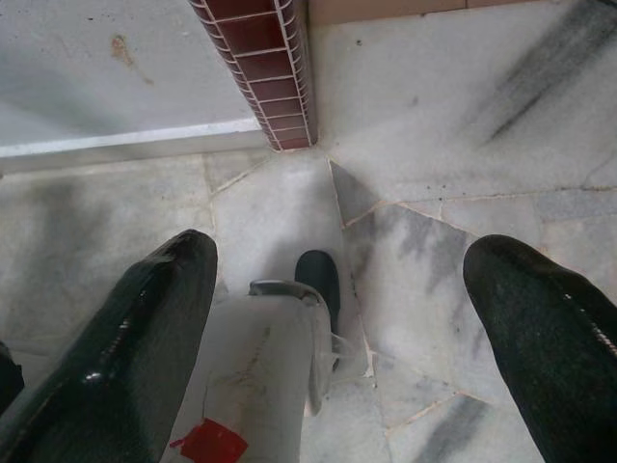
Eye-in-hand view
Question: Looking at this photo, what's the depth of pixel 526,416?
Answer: 3 in

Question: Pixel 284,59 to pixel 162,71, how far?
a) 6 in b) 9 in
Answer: a

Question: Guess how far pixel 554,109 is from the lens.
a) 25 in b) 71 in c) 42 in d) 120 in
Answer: a

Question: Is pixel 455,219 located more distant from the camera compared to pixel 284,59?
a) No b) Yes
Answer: b

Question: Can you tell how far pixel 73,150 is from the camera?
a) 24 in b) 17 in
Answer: a

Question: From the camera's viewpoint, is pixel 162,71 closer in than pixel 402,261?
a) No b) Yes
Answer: b

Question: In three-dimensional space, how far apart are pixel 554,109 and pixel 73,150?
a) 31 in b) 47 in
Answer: a

